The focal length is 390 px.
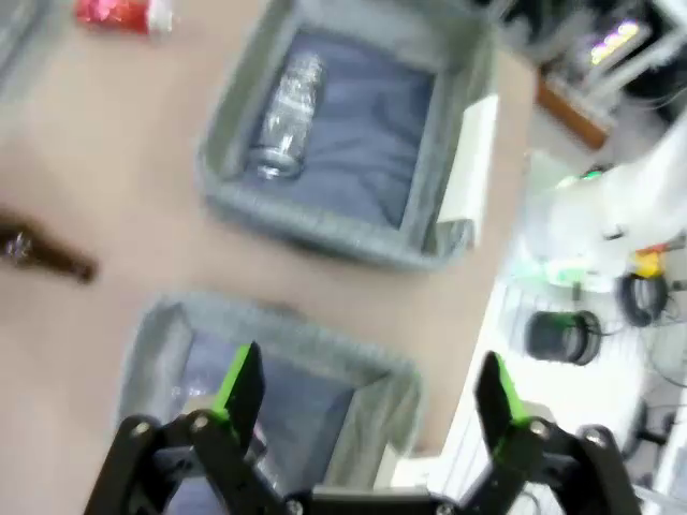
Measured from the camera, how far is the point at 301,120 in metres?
0.344

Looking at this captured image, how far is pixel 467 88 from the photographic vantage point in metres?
0.382

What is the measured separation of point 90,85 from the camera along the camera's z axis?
346mm

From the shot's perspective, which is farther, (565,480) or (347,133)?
(347,133)

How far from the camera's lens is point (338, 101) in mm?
392

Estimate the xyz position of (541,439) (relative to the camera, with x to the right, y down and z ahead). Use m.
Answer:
(0.056, 0.050, 0.093)

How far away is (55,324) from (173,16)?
37.4 cm

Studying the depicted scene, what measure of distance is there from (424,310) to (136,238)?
29.6cm

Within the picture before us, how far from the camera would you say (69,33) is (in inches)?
13.65

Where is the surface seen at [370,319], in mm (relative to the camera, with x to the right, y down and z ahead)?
(27, 55, 379)

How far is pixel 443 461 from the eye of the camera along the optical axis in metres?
0.514

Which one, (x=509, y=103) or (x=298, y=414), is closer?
(x=298, y=414)

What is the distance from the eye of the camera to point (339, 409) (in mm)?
358

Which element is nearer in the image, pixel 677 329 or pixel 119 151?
pixel 119 151

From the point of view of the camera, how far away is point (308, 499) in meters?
0.080

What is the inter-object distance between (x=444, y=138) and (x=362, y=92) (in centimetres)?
10.3

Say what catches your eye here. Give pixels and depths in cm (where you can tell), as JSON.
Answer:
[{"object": "red can", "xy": [121, 12]}, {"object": "basket", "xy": [279, 328], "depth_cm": 26.6}]

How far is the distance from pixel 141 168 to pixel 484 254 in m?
0.376
